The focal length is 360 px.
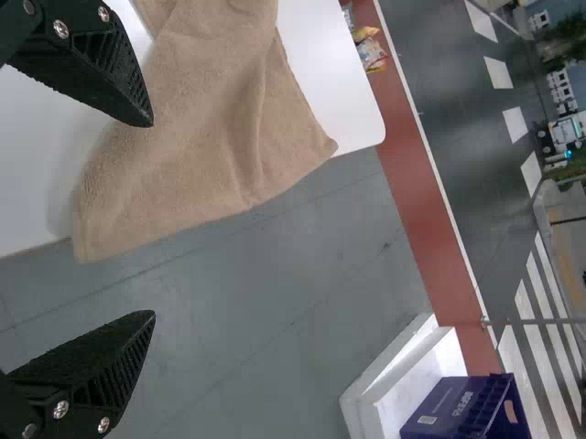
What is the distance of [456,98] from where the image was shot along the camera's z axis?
13.000 feet

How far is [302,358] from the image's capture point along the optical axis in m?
1.425

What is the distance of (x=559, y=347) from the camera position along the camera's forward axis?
15.708ft

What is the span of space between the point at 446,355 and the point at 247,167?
6.244 ft

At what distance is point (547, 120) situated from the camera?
961.7 cm

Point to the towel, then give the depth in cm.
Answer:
[211, 120], 35.4 cm

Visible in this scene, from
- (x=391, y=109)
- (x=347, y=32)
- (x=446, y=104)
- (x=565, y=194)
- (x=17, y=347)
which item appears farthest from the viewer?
(x=565, y=194)

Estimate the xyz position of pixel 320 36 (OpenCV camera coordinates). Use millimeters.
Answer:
(34, -264, 521)

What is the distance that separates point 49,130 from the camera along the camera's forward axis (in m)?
0.268

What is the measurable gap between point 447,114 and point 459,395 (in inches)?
111.36

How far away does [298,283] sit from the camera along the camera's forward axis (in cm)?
150.7

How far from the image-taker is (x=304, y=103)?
439 mm

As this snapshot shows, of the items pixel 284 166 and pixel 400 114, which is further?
pixel 400 114

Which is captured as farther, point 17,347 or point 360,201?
point 360,201

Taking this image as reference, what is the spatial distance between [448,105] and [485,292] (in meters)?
1.888

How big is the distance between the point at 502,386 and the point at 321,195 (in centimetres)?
116.6

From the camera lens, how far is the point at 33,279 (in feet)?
2.804

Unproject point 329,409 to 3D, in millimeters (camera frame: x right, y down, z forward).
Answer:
(131, 790, 1470)
